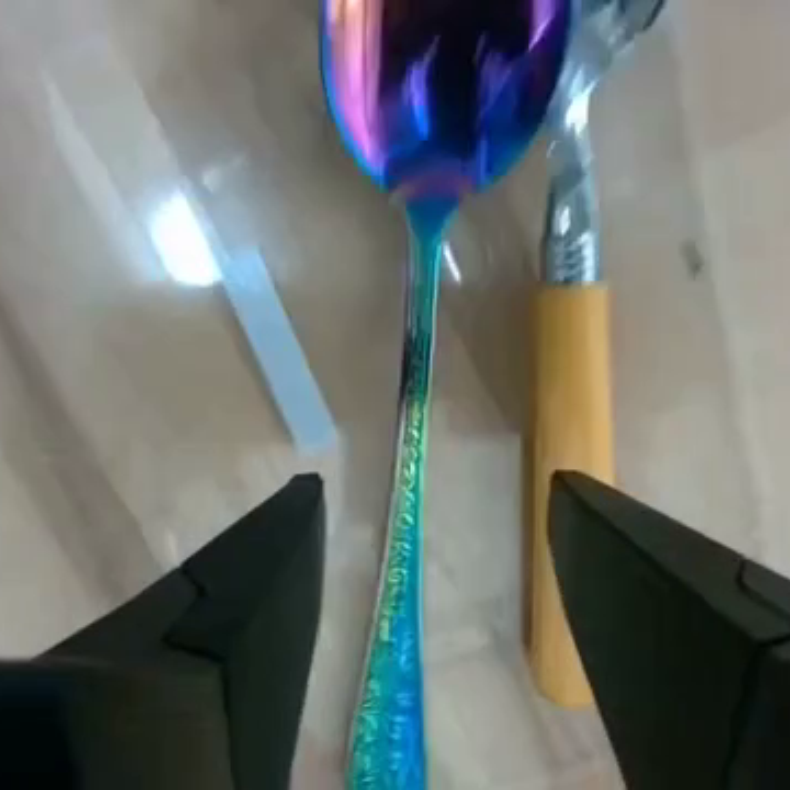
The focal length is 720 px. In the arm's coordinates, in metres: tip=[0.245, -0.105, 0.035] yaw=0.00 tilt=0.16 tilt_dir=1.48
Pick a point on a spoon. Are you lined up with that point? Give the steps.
Spoon: pixel (439, 66)
Where the gripper would land: (431, 440)
Offset right in the picture ≈ -0.001 m
Offset up in the picture ≈ 0.068 m
Picture right, in the arm's axes = (cos(yaw), sin(yaw)) = (cos(0.00), sin(0.00)) = (1.000, 0.000)
Picture up, in the arm's axes = (-sin(yaw), cos(yaw)) = (0.000, 1.000)
Move = offset right * picture right + offset up * picture up = -0.001 * (1.000, 0.000) + 0.068 * (0.000, 1.000) = (-0.001, 0.068) m
New position = tip + move = (0.245, -0.105) + (-0.001, 0.068) = (0.244, -0.037) m
Length of the move = sqrt((-0.001)^2 + 0.068^2) = 0.068 m
Lined up (within 0.02 m)? 0.068 >= 0.02, so no
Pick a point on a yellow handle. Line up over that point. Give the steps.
Yellow handle: pixel (571, 352)
Where the gripper would land: (431, 440)
Offset right in the picture ≈ 0.026 m
Offset up in the picture ≈ 0.019 m
Picture right, in the arm's axes = (cos(yaw), sin(yaw)) = (cos(0.00), sin(0.00)) = (1.000, 0.000)
Picture up, in the arm's axes = (-sin(yaw), cos(yaw)) = (0.000, 1.000)
Move = offset right * picture right + offset up * picture up = 0.026 * (1.000, 0.000) + 0.019 * (0.000, 1.000) = (0.026, 0.019) m
New position = tip + move = (0.245, -0.105) + (0.026, 0.019) = (0.271, -0.086) m
Length of the move = sqrt(0.026^2 + 0.019^2) = 0.032 m
Lined up before the move (within 0.02 m)? 0.032 >= 0.02, so no
